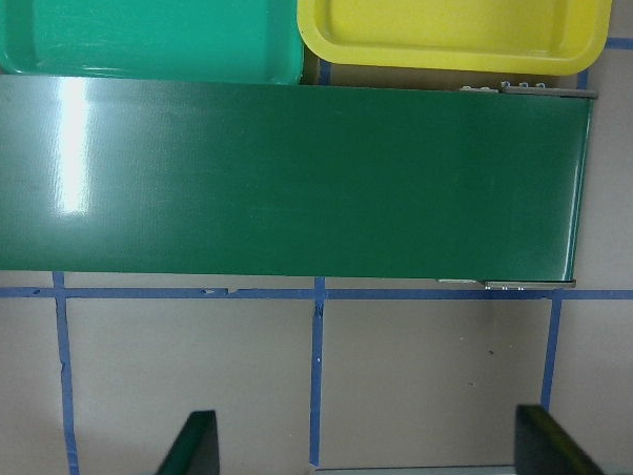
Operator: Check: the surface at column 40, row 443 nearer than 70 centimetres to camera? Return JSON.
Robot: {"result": true}
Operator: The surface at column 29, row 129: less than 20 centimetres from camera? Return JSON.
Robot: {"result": false}
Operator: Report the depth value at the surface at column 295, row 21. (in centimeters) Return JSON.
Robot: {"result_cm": 40.6}
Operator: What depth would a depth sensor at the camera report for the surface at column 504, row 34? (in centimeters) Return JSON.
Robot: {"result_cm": 43.4}
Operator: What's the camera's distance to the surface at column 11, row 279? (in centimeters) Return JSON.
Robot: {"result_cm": 45.9}
